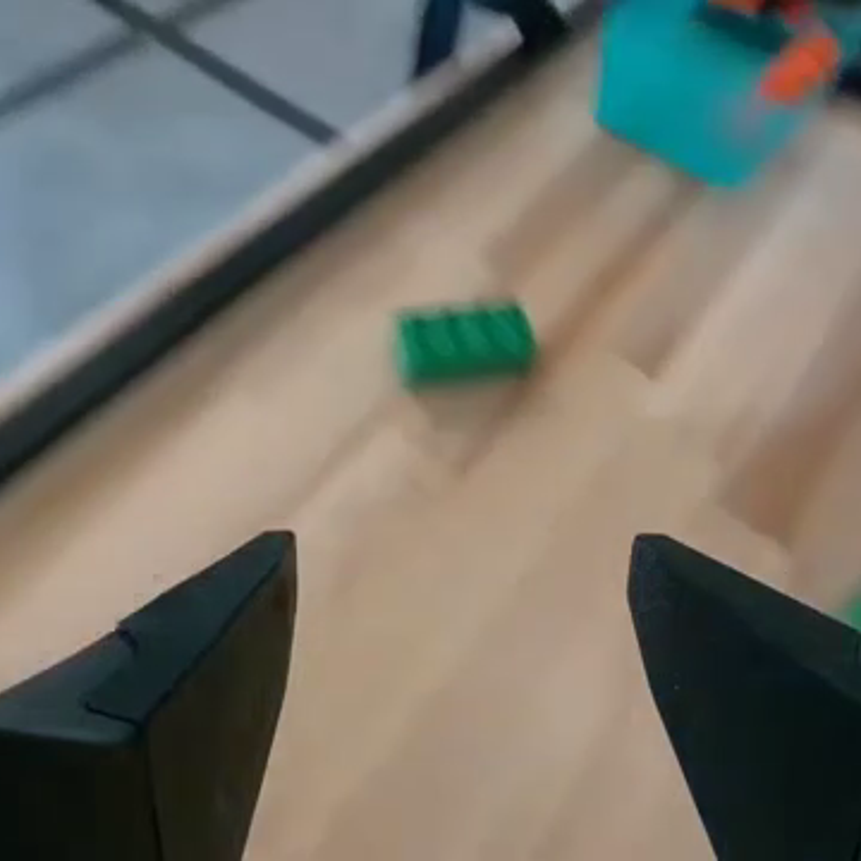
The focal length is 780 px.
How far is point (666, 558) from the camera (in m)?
0.096
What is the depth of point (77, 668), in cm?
6.6
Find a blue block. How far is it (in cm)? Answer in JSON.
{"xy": [680, 72], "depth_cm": 44.7}
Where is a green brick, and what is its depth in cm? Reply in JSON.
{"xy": [467, 343], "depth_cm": 36.8}
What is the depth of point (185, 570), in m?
0.315
